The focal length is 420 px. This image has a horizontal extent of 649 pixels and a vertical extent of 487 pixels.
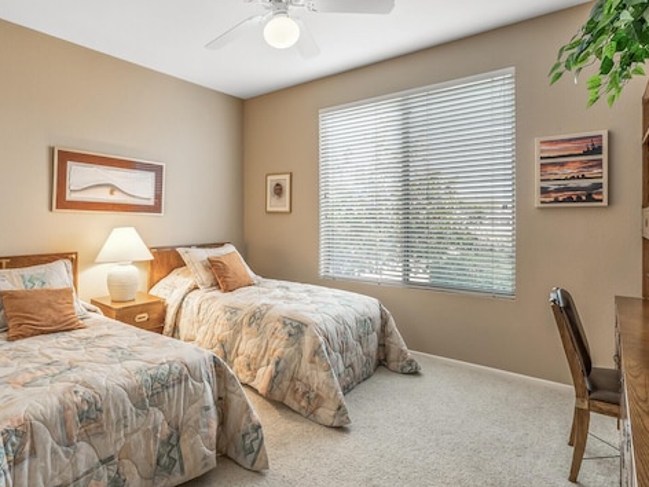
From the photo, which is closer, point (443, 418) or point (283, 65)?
point (443, 418)

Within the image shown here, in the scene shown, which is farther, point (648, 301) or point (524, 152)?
point (524, 152)

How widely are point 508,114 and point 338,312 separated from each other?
2.04 m

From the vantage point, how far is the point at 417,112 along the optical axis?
3851mm

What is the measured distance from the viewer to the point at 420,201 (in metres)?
3.87

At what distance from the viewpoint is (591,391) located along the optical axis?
2.20 m

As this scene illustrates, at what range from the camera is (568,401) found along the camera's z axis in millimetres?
3141

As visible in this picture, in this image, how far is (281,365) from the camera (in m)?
2.87

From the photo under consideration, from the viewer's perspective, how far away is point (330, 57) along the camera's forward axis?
3.81 m

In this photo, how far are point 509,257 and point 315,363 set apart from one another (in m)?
1.80

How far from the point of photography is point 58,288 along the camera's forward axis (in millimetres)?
2659

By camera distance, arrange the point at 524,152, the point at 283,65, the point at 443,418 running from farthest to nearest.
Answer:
the point at 283,65, the point at 524,152, the point at 443,418

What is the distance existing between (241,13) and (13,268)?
2461mm

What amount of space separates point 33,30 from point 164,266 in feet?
7.38

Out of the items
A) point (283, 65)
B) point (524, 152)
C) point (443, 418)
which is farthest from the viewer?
point (283, 65)

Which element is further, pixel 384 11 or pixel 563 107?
pixel 563 107

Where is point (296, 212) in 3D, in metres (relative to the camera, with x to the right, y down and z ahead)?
(-0.33, -0.35, 4.68)

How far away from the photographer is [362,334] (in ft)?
10.9

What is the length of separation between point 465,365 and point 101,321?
2.89 m

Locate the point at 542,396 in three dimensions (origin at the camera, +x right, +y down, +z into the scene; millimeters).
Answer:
(1510, 1071, 3191)

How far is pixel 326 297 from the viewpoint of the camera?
3.50m

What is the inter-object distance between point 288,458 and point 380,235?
2.32 meters

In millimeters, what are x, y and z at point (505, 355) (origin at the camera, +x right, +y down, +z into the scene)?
(1412, 882, 3553)
